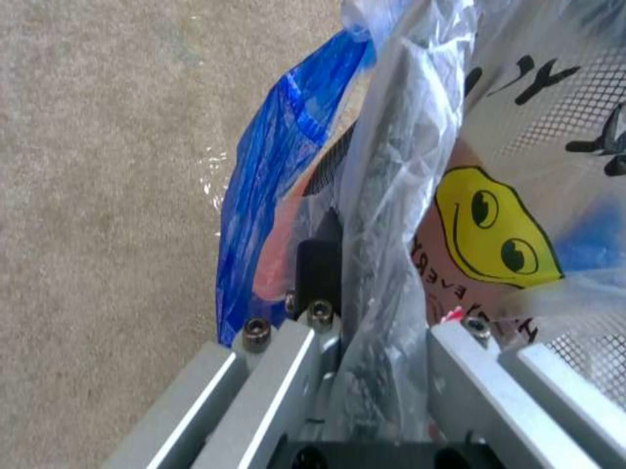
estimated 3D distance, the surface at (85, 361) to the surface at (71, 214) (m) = 0.13
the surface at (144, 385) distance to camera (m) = 0.36
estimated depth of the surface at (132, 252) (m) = 0.39
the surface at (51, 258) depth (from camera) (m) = 0.36
